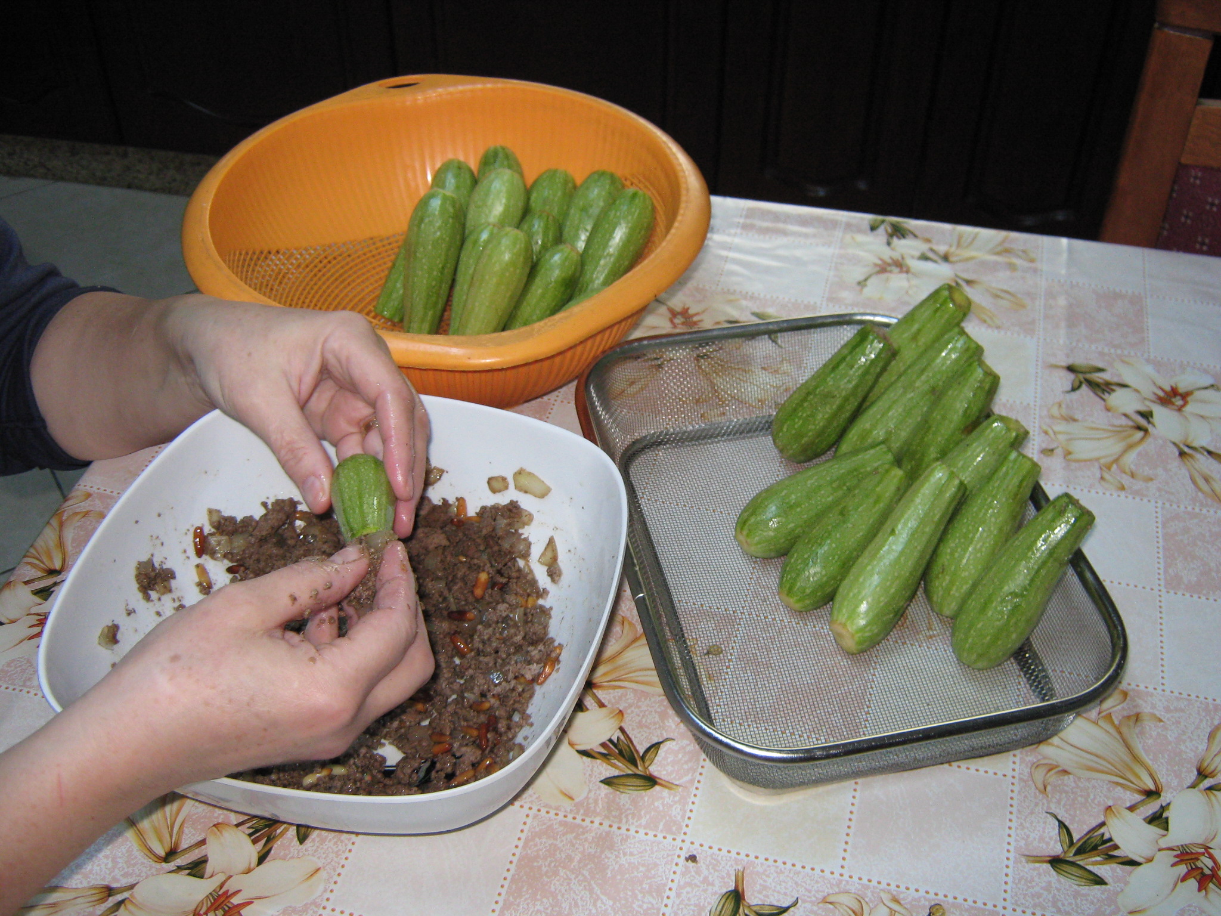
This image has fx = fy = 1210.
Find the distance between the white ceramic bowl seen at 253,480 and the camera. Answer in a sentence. Measured from the camera, the white ceramic bowl seen at 253,480 is 64.4 cm away.
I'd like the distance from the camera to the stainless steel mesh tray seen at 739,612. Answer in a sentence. The range from the camera to the stainless steel mesh tray seen at 739,612 is 61.4 cm.
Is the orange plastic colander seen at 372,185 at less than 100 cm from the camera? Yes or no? Yes.
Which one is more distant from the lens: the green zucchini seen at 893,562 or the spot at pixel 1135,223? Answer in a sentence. Between the green zucchini seen at 893,562 and the spot at pixel 1135,223, the one lying at greater depth is the spot at pixel 1135,223.
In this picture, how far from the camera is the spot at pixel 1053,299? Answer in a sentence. The spot at pixel 1053,299 appears at a camera distance of 81.5 cm.
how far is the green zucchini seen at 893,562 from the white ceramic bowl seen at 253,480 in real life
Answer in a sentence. A straight line from the white ceramic bowl seen at 253,480 to the green zucchini seen at 893,562 would be 33.4 cm long.
